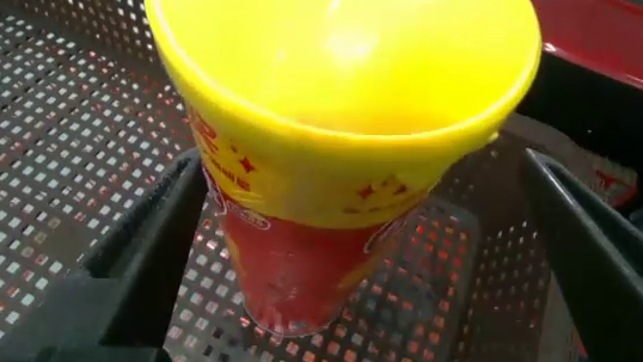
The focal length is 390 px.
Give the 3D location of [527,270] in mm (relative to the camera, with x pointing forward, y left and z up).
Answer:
(205, -110, -48)

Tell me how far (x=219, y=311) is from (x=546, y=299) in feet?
0.572

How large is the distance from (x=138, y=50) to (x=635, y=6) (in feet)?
1.052

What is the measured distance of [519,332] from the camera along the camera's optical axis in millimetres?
186

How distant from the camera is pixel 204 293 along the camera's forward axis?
234 mm

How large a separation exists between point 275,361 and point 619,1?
274 millimetres

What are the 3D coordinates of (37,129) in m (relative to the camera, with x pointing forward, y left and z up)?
(0.275, 0.195, 0.035)

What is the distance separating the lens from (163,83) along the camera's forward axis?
30.1 cm

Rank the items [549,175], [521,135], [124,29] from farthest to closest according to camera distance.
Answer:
[124,29] → [521,135] → [549,175]

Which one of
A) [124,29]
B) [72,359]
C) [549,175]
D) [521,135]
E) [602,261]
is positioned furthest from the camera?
[124,29]

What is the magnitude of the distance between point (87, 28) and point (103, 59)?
0.024m

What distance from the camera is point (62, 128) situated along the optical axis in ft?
0.909

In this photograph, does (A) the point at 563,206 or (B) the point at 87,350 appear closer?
(B) the point at 87,350

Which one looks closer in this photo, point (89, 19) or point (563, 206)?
point (563, 206)

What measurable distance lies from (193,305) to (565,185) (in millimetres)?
203

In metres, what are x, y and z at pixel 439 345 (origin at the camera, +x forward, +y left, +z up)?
(0.230, -0.070, -0.098)

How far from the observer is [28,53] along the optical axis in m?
0.308

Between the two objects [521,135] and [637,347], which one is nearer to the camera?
[637,347]

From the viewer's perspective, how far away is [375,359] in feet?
0.733

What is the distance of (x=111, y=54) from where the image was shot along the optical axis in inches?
12.10

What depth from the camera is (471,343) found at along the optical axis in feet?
0.715

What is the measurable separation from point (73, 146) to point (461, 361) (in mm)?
284

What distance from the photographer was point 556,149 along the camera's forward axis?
0.219 meters
